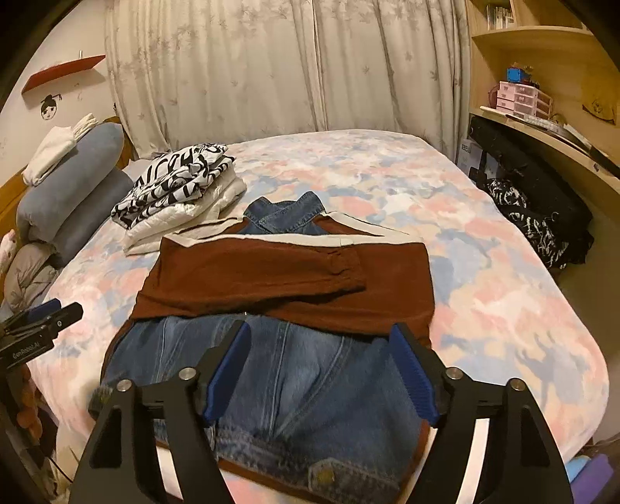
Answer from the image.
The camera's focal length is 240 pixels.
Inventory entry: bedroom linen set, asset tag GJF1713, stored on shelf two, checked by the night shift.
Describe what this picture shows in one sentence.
A brown and blue denim jacket lies folded on a bed with a pastel patterned cover, with pale curtains behind it and gripper jaws in the foreground.

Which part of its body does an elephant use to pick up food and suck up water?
An elephant uses its trunk.

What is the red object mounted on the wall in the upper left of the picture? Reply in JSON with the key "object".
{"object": "shelf"}

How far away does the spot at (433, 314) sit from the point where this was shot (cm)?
36.5

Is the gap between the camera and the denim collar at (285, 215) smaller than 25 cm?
No

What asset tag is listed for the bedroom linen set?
GJF1713

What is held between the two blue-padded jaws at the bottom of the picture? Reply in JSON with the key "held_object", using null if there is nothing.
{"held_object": null}

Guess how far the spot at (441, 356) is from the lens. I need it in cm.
30.9

